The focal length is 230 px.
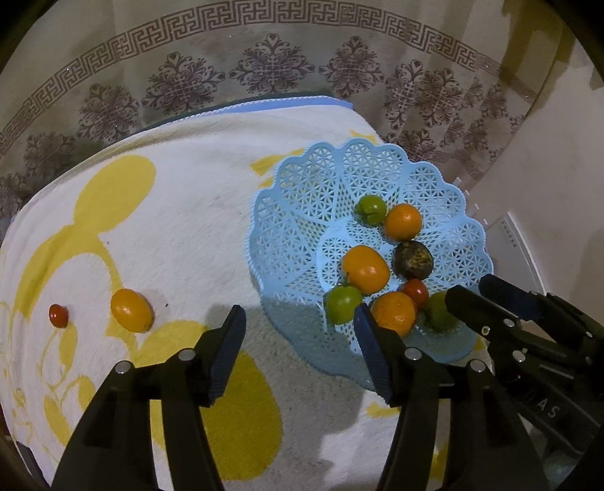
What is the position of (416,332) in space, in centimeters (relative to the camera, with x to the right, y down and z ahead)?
(9.9, 7.1, 17.1)

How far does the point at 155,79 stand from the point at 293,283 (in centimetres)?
37.5

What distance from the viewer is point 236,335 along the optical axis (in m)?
0.10

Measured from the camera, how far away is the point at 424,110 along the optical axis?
373mm

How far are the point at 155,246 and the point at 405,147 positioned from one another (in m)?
0.54

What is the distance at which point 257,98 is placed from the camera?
34.0cm

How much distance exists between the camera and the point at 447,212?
20.3 cm

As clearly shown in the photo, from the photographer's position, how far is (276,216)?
0.592 ft

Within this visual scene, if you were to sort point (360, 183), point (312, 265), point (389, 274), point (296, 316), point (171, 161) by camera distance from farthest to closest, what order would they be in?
point (171, 161), point (360, 183), point (312, 265), point (389, 274), point (296, 316)

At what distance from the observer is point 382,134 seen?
392 mm

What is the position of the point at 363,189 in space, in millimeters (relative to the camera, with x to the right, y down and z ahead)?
(65, -61, 227)

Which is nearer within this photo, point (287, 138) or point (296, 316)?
point (296, 316)

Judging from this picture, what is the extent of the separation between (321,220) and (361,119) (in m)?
0.21

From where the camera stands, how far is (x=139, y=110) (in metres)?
0.28

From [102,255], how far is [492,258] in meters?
1.08

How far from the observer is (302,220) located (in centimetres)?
20.6

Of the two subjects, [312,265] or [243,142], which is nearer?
[312,265]

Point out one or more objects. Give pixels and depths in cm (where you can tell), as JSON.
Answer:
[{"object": "green fruit", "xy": [342, 303], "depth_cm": 16.6}, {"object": "small red tomato", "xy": [58, 315]}, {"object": "orange fruit", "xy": [131, 309], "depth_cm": 15.4}, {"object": "dark fruit", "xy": [413, 260], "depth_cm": 18.8}, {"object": "light blue lattice basket", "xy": [298, 235], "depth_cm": 20.0}]
